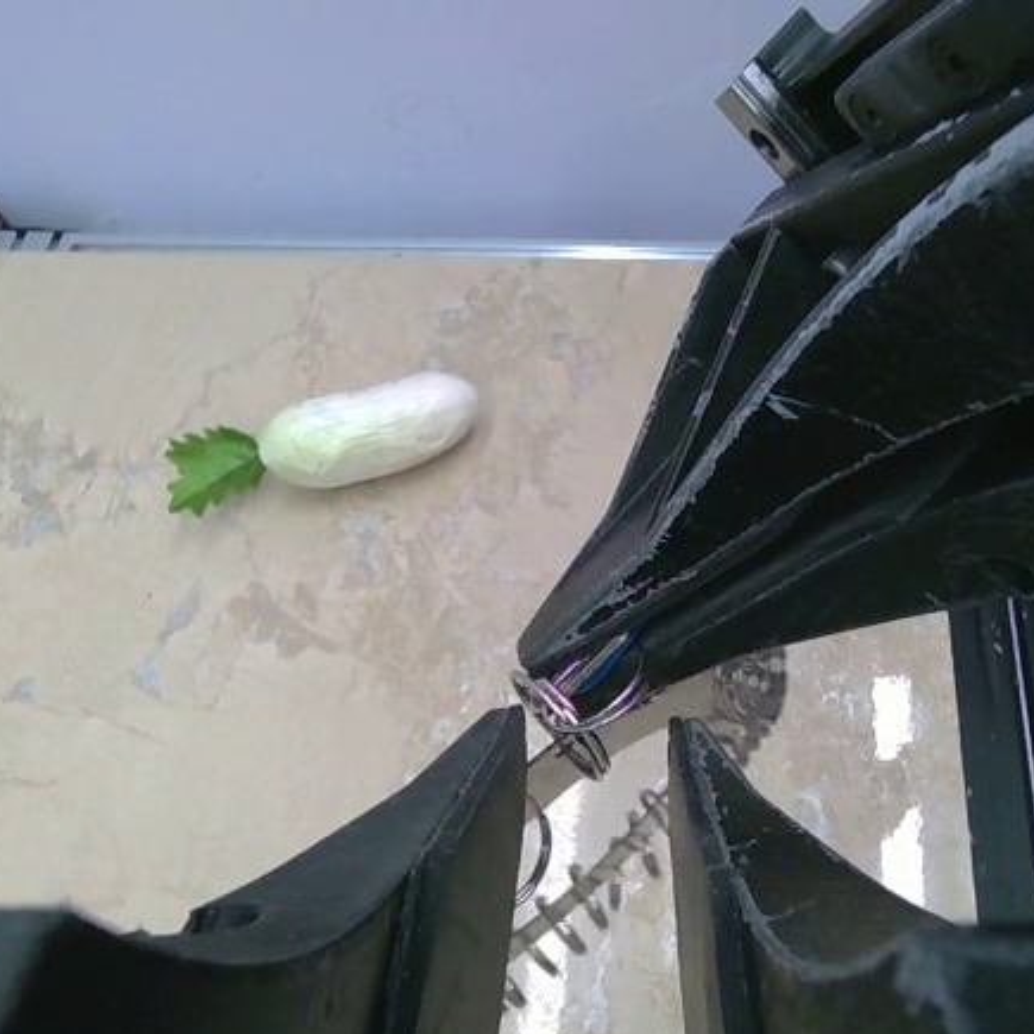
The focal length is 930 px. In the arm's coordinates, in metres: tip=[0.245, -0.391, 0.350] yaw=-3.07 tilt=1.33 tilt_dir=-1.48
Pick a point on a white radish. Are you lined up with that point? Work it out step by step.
White radish: at (348, 438)
Where the gripper would land, going straight down: (593, 730)
Gap right in the image ≈ -0.178 m
Gap up in the image ≈ 0.275 m
Image right, in the arm's axes = (cos(yaw), sin(yaw)) = (cos(-3.07), sin(-3.07)) = (-0.997, -0.072)
Image up, in the arm's axes = (-sin(yaw), cos(yaw)) = (0.072, -0.997)
Move = gap right × image right + gap up × image up = -0.178 × (-0.997, -0.072) + 0.275 × (0.072, -0.997) = (0.197, -0.261) m
New position = tip + move = (0.245, -0.391) + (0.197, -0.261) = (0.442, -0.652) m
Distance to move = √(0.197² + (-0.261)²) = 0.327 m
Lined up (within 0.02 m)? 0.327 ≥ 0.02, so no
